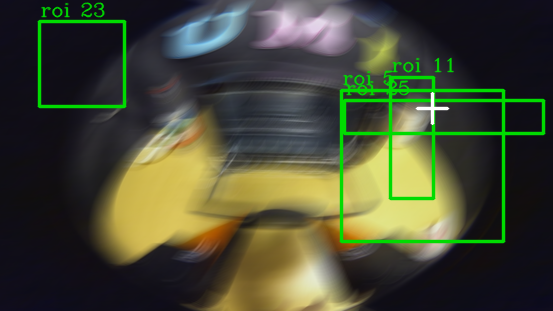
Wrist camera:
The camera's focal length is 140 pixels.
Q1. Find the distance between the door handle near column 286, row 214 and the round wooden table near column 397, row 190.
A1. roughly 26.1 cm

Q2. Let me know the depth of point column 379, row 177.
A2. roughly 27.0 cm

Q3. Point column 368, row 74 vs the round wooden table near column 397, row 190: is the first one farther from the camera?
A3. yes

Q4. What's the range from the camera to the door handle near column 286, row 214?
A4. roughly 20.5 cm

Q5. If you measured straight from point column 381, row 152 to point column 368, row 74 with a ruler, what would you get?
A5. roughly 49.4 cm

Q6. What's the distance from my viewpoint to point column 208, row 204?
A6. roughly 21.9 cm

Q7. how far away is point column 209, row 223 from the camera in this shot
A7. roughly 19.1 cm

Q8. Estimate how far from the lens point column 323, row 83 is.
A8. roughly 16.4 cm

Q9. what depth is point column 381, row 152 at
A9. roughly 34.5 cm

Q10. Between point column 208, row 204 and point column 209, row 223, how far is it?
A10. roughly 4.2 cm

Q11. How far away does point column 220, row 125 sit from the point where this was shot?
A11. roughly 23.6 cm

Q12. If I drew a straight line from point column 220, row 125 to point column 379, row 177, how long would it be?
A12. roughly 36.1 cm

